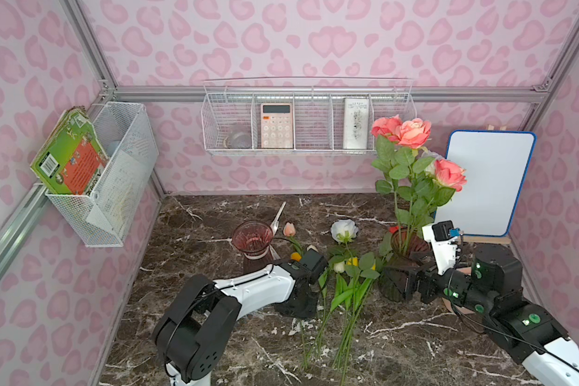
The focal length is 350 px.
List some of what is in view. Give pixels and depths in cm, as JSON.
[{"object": "round metal tin", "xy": [238, 140], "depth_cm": 95.0}, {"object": "pink calculator", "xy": [276, 119], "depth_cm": 95.4}, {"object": "white remote control", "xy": [356, 117], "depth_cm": 93.8}, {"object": "green red book", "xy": [70, 158], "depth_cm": 72.8}, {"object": "white mesh side basket", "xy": [104, 217], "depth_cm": 73.5}]
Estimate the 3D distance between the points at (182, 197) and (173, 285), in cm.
34.9
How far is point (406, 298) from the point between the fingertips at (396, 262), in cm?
10.2
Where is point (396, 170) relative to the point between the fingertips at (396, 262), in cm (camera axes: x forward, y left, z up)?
3.4, -0.6, 19.5
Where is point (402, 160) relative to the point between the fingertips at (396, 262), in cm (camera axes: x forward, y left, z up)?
2.1, -1.6, 21.4
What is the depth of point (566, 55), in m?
0.880
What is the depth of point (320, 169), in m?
1.202
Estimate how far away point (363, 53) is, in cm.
91.2
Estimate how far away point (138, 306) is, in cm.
96.9
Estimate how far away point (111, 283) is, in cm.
98.9
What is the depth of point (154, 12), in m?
0.834
